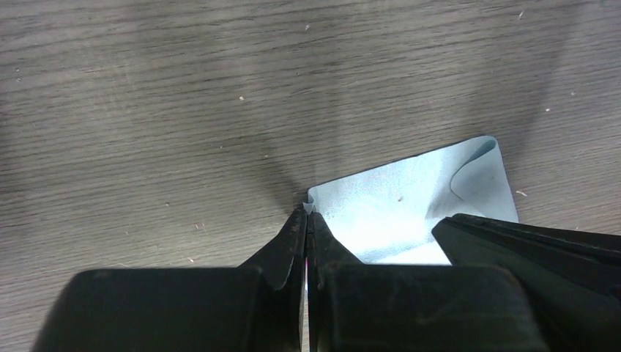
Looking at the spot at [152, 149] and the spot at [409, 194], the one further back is the spot at [409, 194].
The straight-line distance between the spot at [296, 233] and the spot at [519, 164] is 12.5 cm.
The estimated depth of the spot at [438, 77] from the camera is 12.3 cm.
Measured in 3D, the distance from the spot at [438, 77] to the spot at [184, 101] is 9.5 cm.
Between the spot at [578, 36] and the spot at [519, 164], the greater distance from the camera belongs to the spot at [519, 164].
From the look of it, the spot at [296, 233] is 10.9 cm from the camera.
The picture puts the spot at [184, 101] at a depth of 10.9 cm.
